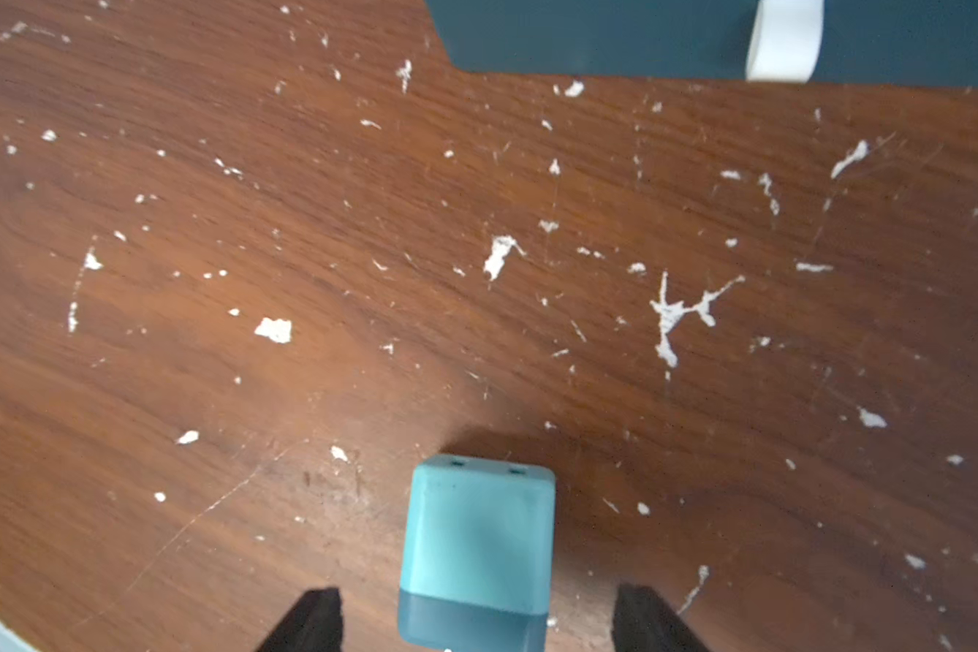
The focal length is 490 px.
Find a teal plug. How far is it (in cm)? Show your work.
Position in the image: (476, 566)
Edges: (403, 560), (551, 576)
Apparent size = sqrt((551 - 403)^2 + (576 - 560)^2) = 149 px
True size: about 3.9 cm
Distance from the camera = focal length * true size / apparent size = 490 * 3.9 / 149 = 12.8 cm
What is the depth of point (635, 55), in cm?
14.9
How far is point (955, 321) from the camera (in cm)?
14.1
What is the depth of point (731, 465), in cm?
14.9
